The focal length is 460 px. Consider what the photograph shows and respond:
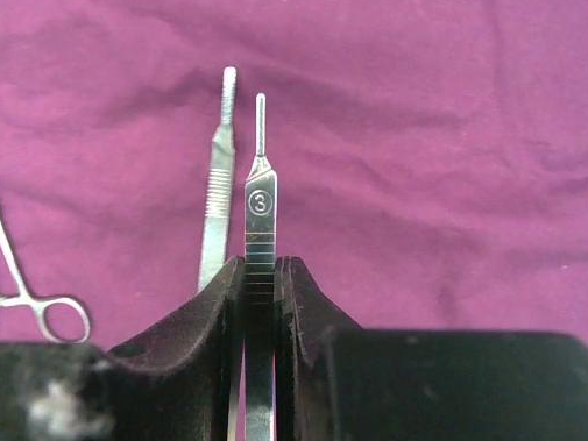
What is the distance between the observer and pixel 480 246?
21.7 centimetres

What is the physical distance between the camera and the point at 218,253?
21.1cm

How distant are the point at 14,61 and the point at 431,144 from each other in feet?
0.567

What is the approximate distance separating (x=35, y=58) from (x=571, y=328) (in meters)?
0.281

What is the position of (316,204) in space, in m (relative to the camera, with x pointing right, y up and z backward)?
(0.010, 0.007, -0.205)

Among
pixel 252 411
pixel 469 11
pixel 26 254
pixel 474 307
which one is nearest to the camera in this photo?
pixel 252 411

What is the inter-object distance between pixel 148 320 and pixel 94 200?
0.212ft

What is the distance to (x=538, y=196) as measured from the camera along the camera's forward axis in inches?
8.27

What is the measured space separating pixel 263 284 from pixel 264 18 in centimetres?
10.5

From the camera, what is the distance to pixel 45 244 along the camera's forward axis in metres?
0.205

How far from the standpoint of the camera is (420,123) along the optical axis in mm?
195

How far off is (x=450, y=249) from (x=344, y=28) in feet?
0.364

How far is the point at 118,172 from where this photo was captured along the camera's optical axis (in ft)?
0.637

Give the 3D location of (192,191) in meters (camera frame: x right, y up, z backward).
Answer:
(-0.044, 0.013, -0.199)

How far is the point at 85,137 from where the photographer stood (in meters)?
0.188

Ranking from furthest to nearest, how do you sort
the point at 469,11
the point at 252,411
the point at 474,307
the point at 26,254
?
the point at 474,307 → the point at 26,254 → the point at 469,11 → the point at 252,411

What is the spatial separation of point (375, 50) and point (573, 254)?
0.456 ft

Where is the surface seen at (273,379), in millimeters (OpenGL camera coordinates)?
(-6, -46, -134)

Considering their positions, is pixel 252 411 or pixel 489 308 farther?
pixel 489 308

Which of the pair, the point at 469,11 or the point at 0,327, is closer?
the point at 469,11

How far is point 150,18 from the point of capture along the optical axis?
0.566ft

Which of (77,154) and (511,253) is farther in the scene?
(511,253)

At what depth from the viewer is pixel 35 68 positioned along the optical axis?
0.176 meters
